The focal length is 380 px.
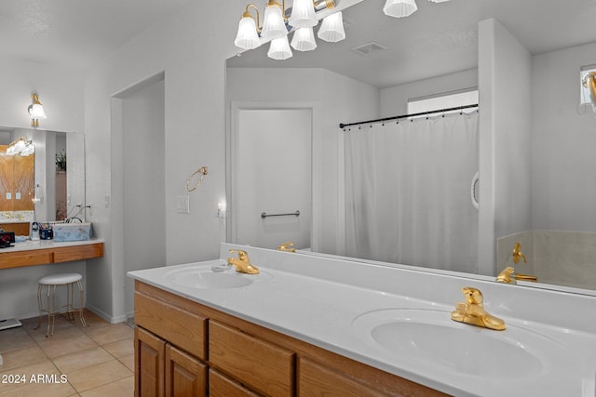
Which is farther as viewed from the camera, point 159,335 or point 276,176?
point 276,176

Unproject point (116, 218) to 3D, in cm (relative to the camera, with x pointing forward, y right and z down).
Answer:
(361, -171, 19)

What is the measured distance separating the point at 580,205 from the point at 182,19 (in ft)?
8.33

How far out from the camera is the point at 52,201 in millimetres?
3871

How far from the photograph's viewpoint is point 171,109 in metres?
2.70

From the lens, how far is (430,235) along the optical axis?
1406 millimetres

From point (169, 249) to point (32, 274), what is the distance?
2.12 m

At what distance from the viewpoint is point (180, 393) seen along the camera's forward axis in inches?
61.5

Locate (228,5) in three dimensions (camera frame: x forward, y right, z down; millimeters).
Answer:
(2240, -408, -1139)

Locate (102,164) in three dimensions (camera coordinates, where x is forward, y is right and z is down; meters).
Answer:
(3.72, -1.91, -0.34)

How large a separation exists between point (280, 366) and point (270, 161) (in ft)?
3.79

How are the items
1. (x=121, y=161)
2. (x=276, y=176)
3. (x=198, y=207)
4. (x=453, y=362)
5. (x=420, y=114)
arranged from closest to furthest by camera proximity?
(x=453, y=362) < (x=420, y=114) < (x=276, y=176) < (x=198, y=207) < (x=121, y=161)

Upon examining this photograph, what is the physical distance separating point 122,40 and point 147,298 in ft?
8.02

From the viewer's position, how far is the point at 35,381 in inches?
99.2

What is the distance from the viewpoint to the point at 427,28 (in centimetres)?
142

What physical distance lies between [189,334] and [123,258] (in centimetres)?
251

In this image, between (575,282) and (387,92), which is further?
(387,92)

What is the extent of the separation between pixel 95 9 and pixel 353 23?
2018mm

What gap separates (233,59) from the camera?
2.17 metres

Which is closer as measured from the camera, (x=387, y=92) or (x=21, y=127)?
(x=387, y=92)

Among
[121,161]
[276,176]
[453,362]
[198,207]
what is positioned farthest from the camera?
[121,161]

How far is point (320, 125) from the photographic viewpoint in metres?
1.75

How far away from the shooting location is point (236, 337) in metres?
1.28
